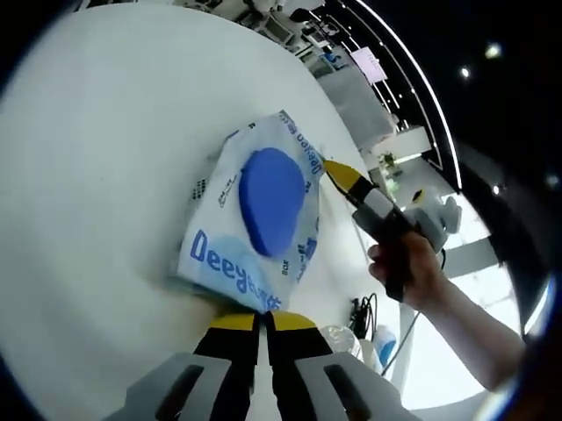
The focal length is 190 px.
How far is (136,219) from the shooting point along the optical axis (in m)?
0.085

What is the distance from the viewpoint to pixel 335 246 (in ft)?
0.757

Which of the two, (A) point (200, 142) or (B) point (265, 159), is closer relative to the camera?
(A) point (200, 142)

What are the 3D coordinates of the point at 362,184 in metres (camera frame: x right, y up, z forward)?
(0.102, 0.043, 0.193)

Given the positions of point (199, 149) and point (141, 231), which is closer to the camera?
point (141, 231)

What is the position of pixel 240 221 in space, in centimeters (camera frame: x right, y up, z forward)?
(-2.1, 0.1, 11.9)

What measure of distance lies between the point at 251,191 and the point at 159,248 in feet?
0.233

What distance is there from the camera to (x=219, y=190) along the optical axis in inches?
4.34

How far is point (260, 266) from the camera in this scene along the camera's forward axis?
124 mm

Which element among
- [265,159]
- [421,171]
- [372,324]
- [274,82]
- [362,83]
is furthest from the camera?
[421,171]

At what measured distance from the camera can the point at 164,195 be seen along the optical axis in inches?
3.95

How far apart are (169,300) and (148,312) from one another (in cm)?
1.5

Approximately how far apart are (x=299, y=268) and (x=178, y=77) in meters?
0.210

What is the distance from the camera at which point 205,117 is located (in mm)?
135

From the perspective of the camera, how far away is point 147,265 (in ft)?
0.275

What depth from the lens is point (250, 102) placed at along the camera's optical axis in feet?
0.603

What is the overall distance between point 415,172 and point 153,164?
4.666 m

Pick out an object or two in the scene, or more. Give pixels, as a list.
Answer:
- round white table (96, 174)
